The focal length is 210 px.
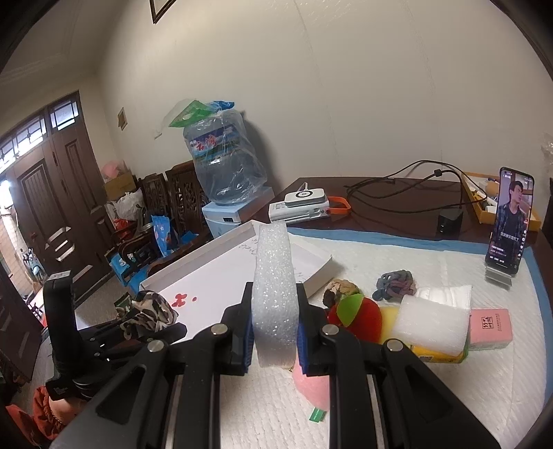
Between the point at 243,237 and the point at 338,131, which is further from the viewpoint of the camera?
the point at 338,131

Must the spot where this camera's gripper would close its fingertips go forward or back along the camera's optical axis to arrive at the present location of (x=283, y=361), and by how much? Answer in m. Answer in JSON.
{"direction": "back", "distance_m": 0.033}

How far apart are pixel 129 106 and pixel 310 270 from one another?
215.3 centimetres

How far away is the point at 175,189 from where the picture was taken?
140.8cm

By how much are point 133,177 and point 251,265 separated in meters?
2.370

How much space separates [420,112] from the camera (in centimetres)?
47.4

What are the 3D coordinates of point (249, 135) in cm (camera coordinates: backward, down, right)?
(-91.2, -45.3, -11.5)

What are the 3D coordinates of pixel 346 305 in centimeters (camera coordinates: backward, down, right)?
(-19.2, 7.1, 7.0)

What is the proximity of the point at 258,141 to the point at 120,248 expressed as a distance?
1239 mm

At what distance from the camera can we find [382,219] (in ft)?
1.434

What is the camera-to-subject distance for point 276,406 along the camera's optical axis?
17.5cm

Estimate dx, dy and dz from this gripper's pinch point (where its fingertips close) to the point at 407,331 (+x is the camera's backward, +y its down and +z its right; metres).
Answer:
(-0.038, 0.062, 0.133)

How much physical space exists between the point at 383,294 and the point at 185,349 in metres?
0.273

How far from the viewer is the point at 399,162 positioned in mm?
612

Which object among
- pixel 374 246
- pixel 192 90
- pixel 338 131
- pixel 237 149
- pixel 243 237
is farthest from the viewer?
pixel 192 90

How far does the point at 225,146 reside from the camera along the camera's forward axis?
0.755m

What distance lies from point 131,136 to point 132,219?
0.841 m

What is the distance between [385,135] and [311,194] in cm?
38.4

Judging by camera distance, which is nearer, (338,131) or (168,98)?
(338,131)

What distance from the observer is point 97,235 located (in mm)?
2121

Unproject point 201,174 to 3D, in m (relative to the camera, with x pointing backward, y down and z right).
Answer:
(-0.836, -0.248, -0.308)

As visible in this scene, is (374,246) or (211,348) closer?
(211,348)

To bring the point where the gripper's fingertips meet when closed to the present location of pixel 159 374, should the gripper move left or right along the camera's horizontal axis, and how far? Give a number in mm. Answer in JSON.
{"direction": "left", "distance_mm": 38}

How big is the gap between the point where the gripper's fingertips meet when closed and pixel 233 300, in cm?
23.4

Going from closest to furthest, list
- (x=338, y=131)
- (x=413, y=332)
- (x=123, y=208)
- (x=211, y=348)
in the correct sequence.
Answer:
(x=211, y=348)
(x=413, y=332)
(x=338, y=131)
(x=123, y=208)

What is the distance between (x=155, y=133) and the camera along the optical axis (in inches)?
52.83

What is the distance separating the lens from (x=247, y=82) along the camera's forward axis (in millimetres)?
747
